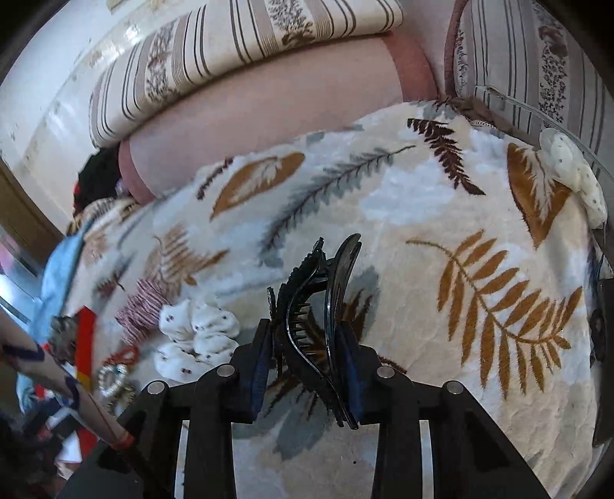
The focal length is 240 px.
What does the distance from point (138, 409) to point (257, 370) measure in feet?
0.15

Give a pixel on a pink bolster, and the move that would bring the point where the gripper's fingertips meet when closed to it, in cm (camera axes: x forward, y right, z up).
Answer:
[269,116], offset (26.3, -6.7, 32.9)

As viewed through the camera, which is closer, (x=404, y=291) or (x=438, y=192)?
(x=404, y=291)

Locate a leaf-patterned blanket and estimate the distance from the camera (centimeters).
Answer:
(441, 199), 20.9 centimeters

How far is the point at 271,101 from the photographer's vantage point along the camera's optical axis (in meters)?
0.37

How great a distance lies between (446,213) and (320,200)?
0.460 feet

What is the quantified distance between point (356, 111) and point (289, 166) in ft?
0.67

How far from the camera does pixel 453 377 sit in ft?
0.41

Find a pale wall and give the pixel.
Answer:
(35, 88)

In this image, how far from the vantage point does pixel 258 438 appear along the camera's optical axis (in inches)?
5.55

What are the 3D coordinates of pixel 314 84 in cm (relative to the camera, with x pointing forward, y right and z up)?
(35.1, 2.0, 34.4)

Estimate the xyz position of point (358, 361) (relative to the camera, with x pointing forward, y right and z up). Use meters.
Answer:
(0.083, 0.021, -0.037)

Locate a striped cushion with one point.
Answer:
[238,42]

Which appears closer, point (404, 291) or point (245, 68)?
point (404, 291)

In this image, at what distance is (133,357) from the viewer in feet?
0.71

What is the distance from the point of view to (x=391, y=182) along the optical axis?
244mm

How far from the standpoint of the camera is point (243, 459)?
13.1 cm

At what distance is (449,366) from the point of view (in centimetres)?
13.1

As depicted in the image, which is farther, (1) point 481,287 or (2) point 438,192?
(2) point 438,192

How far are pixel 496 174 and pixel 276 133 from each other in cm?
39.3

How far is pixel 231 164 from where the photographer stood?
15.93 inches
